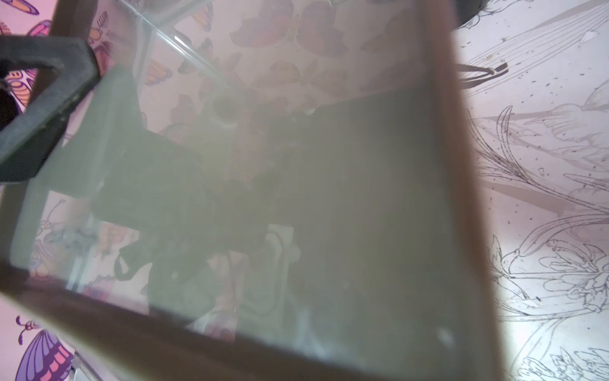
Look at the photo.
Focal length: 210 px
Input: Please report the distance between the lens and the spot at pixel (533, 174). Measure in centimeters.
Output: 17.3 cm.
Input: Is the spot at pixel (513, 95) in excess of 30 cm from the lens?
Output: No.
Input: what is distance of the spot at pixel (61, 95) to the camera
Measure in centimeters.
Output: 9.6 cm.
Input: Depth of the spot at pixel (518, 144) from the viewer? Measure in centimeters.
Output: 18.2 cm.
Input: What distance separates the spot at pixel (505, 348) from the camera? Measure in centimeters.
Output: 16.4 cm.
